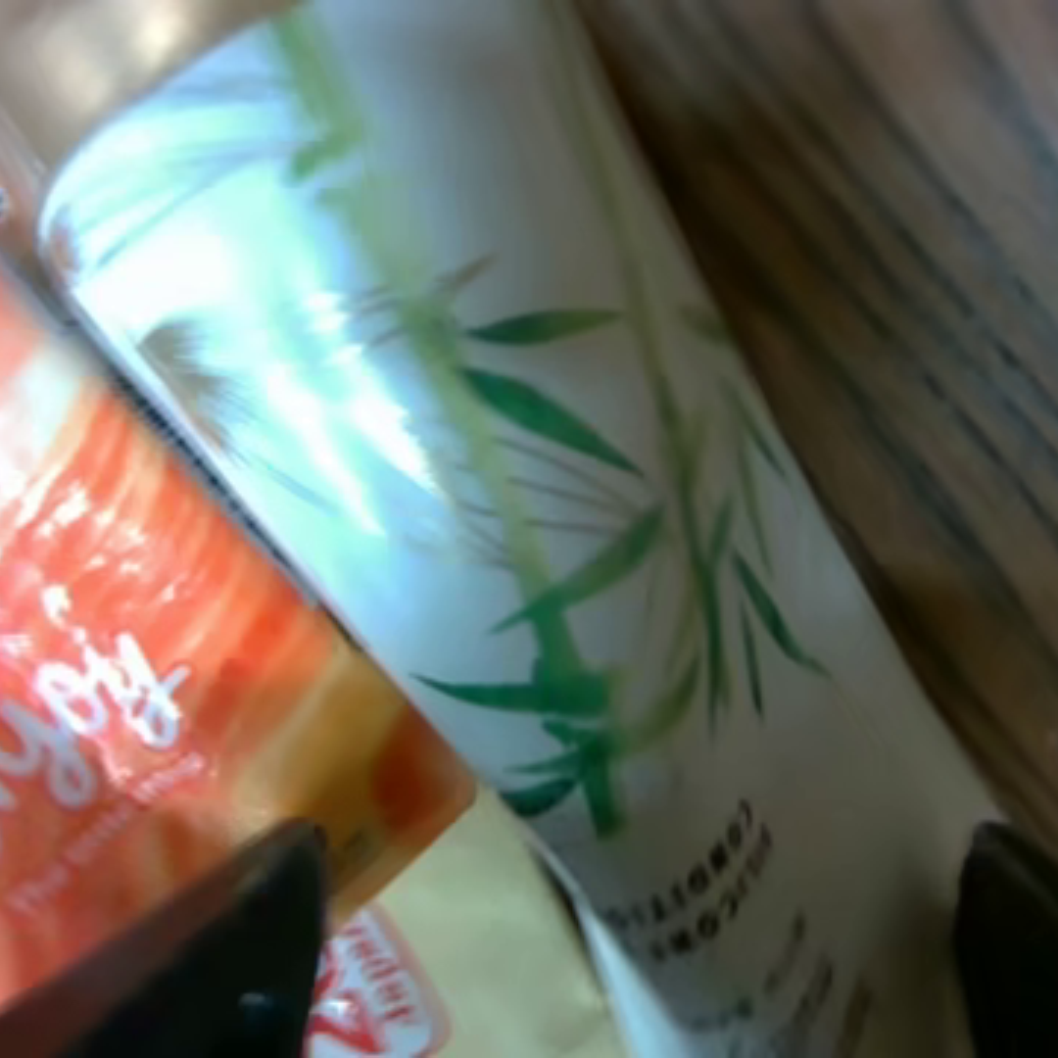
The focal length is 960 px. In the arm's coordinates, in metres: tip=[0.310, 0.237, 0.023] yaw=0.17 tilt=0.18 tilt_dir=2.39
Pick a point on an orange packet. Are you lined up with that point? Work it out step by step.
Orange packet: pixel (27, 677)
Going straight down, the gripper lands at: (633, 875)
Error right in the picture ≈ -0.057 m
Error up in the picture ≈ 0.021 m
Picture right, in the arm's axes = (cos(yaw), sin(yaw)) = (cos(0.17), sin(0.17)) = (0.986, 0.169)
Picture up, in the arm's axes = (-sin(yaw), cos(yaw)) = (-0.169, 0.986)
Move = error right × picture right + error up × picture up = -0.057 × (0.986, 0.169) + 0.021 × (-0.169, 0.986) = (-0.060, 0.011) m
Target = tip + move = (0.310, 0.237) + (-0.060, 0.011) = (0.250, 0.248) m
Length of the move = √((-0.060)² + 0.011²) = 0.061 m
Lined up (within 0.02 m)? 0.061 ≥ 0.02, so no
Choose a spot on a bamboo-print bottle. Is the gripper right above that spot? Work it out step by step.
Bamboo-print bottle: pixel (556, 530)
Going straight down, the gripper lands at: (633, 875)
Error right in the picture ≈ -0.004 m
Error up in the picture ≈ 0.040 m
Picture right, in the arm's axes = (cos(yaw), sin(yaw)) = (cos(0.17), sin(0.17)) = (0.986, 0.169)
Picture up, in the arm's axes = (-sin(yaw), cos(yaw)) = (-0.169, 0.986)
Move = error right × picture right + error up × picture up = -0.004 × (0.986, 0.169) + 0.040 × (-0.169, 0.986) = (-0.011, 0.039) m
Target = tip + move = (0.310, 0.237) + (-0.011, 0.039) = (0.299, 0.276) m
Length of the move = √((-0.011)² + 0.039²) = 0.041 m
Lined up (within 0.02 m)? 0.041 ≥ 0.02, so no
